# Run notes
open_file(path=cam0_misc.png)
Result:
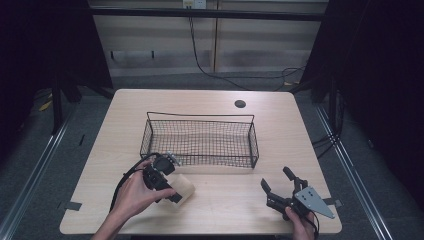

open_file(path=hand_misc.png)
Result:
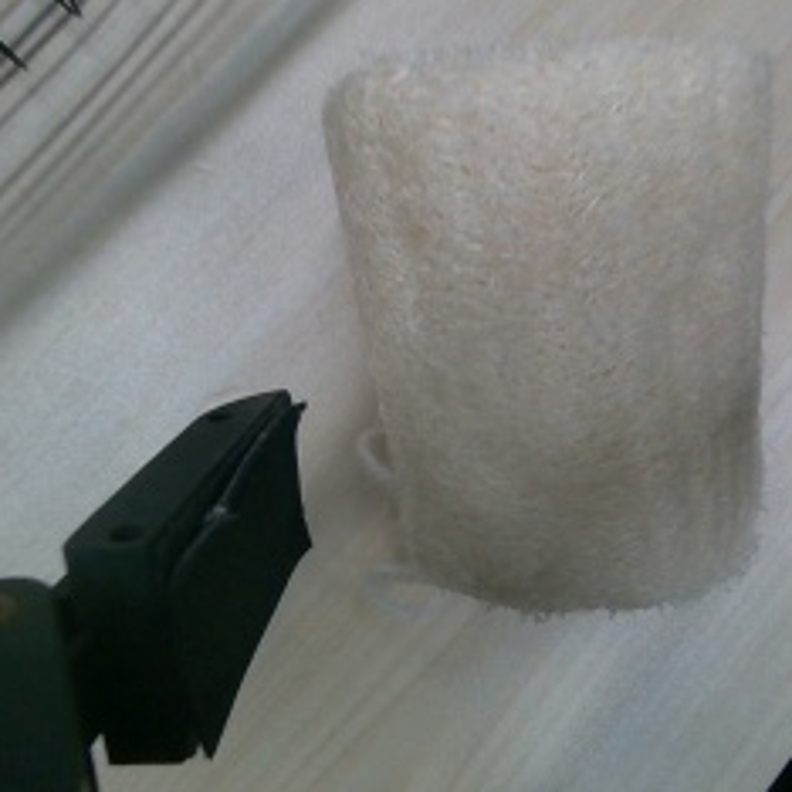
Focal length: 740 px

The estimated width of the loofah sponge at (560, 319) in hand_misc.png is 56mm.
